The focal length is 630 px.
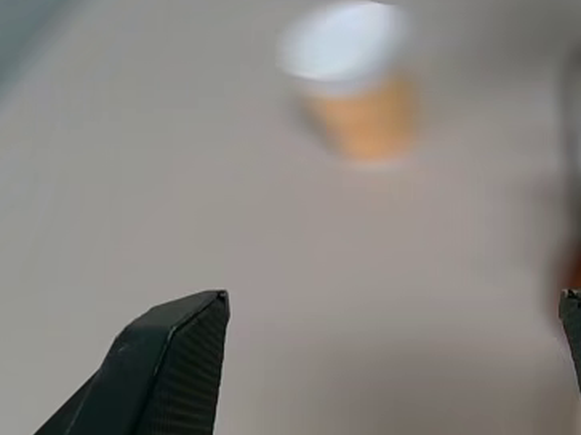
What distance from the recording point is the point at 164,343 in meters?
0.07

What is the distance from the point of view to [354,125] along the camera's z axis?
0.40 meters

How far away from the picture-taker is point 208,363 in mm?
92

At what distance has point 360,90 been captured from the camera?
1.231 feet
